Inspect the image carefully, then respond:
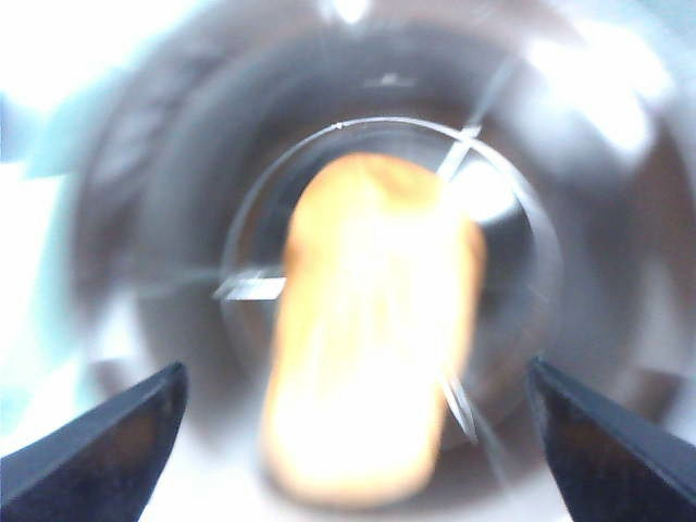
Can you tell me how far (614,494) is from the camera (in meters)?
0.09

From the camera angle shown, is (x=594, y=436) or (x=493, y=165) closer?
(x=594, y=436)

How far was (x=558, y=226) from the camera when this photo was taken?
21.0 centimetres

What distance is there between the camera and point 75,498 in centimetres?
8.2

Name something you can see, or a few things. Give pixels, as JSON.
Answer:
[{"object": "steamer", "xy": [163, 218]}, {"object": "orange-brown potato", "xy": [370, 326]}]

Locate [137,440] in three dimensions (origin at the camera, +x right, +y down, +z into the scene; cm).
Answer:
(-4.4, 3.7, 10.0)

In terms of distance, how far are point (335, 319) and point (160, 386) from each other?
43 mm

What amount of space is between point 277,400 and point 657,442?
0.280ft

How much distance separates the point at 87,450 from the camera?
0.08 meters

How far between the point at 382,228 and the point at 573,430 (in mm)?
61

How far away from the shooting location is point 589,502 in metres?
0.10

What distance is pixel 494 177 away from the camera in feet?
0.71

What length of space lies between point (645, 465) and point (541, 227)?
0.480 ft

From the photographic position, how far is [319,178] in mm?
129

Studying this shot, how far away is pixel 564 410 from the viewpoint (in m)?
0.10

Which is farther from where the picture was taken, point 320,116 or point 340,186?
point 320,116

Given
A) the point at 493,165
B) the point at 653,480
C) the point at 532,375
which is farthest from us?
the point at 493,165

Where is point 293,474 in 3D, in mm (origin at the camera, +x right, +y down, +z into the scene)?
(-17, 57, 129)
